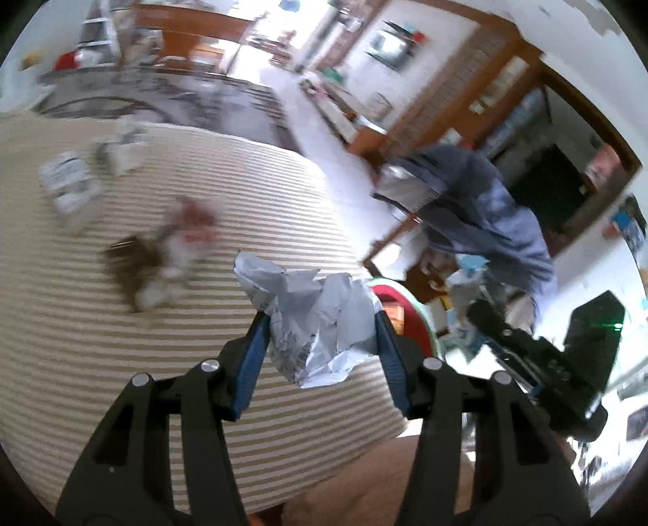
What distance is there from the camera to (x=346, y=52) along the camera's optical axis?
3001 millimetres

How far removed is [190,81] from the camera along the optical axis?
0.45 m

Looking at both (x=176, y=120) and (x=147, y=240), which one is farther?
(x=176, y=120)

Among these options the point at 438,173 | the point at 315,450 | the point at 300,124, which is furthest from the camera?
the point at 300,124

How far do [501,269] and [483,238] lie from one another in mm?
91

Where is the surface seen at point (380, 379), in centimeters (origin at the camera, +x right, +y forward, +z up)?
(6.8, 26.0, -14.7)

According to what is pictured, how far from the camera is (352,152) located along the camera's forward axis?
8.435ft

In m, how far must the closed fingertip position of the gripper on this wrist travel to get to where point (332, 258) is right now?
0.21

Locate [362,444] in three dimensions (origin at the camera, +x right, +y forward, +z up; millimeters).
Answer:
(42, 202, -198)

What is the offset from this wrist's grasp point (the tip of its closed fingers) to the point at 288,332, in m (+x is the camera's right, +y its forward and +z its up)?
(-0.015, -0.019, -0.002)

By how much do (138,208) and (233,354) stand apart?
9.55 inches

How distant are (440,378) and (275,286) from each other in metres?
0.09

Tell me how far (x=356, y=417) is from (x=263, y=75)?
3.98m

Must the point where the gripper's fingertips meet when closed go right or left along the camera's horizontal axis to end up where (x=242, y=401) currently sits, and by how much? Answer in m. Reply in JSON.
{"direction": "left", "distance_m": 0.027}

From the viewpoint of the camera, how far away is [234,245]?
0.27 meters

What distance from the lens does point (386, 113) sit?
2525mm

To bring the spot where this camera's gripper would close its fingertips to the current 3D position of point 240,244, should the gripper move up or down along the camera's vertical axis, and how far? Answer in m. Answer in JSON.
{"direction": "up", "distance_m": 0.046}

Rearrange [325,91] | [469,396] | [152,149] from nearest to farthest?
[469,396] → [152,149] → [325,91]

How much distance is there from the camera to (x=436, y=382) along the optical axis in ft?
0.23

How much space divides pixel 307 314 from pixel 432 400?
0.07m

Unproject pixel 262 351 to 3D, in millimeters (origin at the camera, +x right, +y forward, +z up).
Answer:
(-26, 102, -43)

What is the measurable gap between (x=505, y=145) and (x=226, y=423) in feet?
9.68

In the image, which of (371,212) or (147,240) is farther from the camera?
(371,212)

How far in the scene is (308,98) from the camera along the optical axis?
10.144ft

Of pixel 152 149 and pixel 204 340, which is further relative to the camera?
pixel 152 149

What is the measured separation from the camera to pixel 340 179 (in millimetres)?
2099

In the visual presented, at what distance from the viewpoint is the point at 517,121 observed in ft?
5.14
